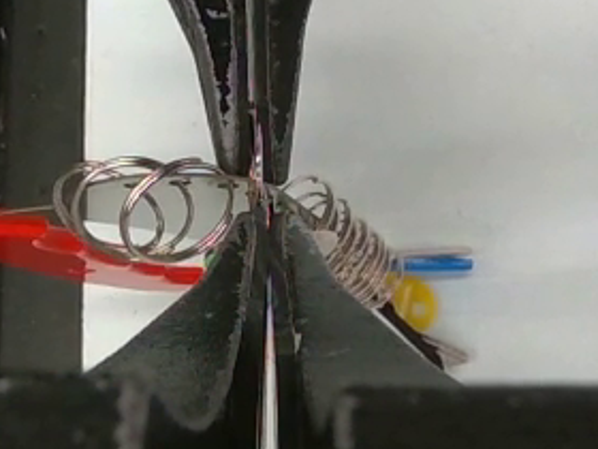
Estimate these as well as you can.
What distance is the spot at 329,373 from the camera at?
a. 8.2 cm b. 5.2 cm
a
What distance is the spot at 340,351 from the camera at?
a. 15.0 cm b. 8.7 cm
b
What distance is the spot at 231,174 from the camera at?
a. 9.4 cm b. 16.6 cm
b
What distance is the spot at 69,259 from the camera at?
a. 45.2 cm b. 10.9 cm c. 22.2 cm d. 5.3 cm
c
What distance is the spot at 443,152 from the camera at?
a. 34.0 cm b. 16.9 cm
a
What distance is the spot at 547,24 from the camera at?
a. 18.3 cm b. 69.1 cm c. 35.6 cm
c
